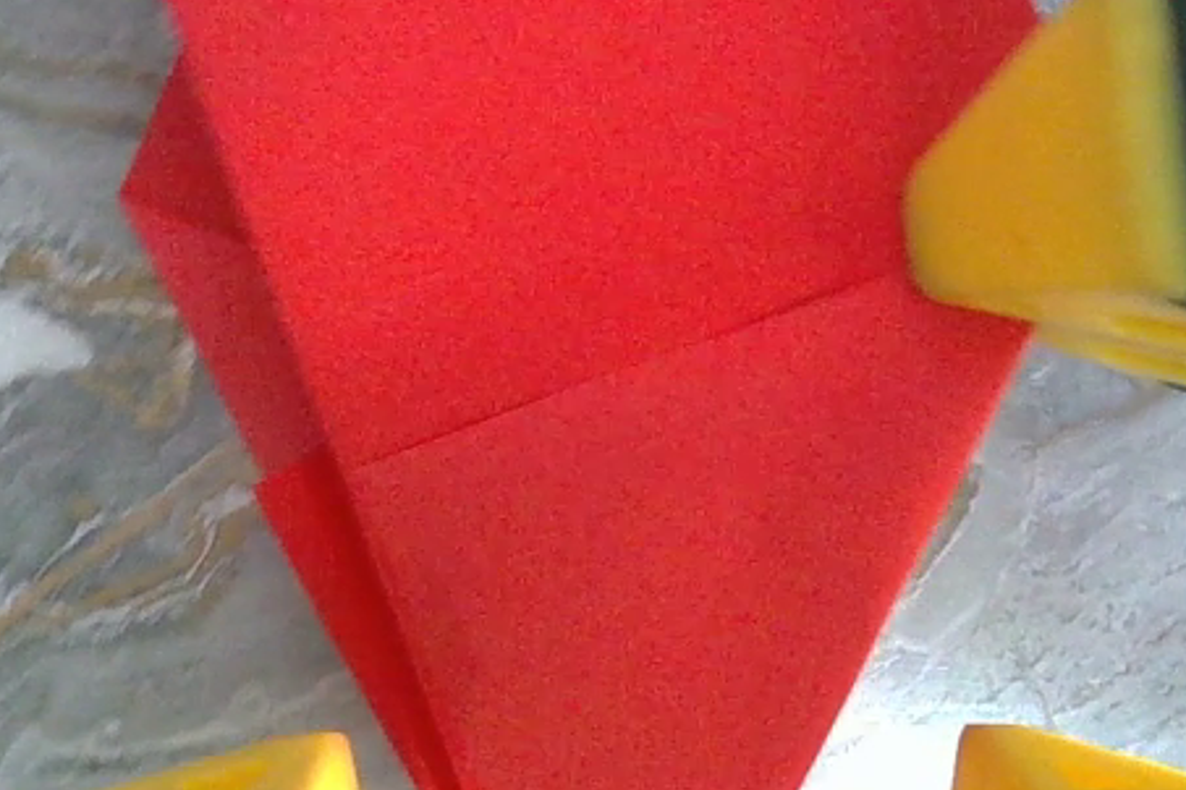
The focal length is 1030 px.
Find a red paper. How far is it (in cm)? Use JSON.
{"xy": [572, 294], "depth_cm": 12.2}
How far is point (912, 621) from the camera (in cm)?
17.3
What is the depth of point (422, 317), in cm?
12.0
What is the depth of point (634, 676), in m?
0.125
